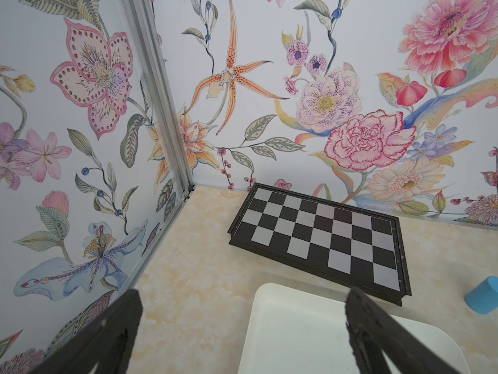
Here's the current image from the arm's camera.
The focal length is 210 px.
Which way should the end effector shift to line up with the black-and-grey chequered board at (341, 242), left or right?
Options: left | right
right

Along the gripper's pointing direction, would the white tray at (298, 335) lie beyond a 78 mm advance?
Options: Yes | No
Yes

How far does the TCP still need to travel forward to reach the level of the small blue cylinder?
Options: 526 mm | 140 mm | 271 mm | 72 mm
140 mm

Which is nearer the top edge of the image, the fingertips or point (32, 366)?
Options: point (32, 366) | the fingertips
the fingertips

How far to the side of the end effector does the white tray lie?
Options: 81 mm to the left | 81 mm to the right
81 mm to the right

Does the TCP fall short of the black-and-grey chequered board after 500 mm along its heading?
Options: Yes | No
No

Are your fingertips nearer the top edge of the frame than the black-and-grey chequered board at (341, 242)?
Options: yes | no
no

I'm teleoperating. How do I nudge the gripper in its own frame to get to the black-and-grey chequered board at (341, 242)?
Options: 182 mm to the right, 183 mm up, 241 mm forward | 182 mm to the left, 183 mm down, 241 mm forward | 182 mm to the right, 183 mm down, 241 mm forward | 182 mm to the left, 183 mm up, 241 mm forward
182 mm to the right, 183 mm down, 241 mm forward

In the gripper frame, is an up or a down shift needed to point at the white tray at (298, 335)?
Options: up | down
down

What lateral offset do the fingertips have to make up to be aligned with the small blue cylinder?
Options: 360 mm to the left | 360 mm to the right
360 mm to the right

